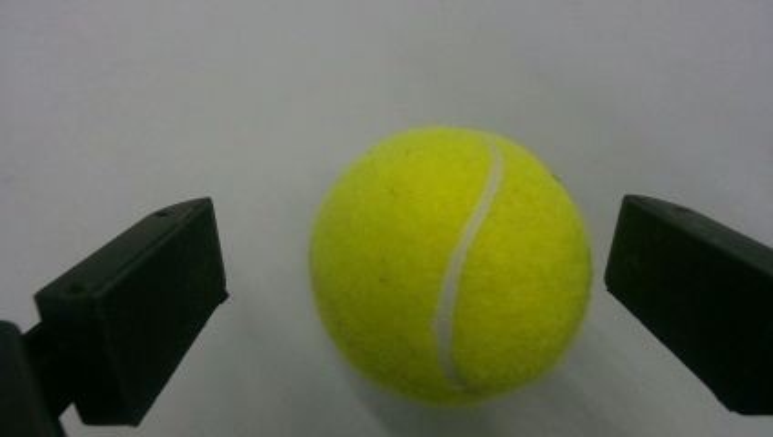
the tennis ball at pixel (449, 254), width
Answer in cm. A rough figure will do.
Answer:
Approximately 6 cm.
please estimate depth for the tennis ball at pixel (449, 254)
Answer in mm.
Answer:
Approximately 69 mm.
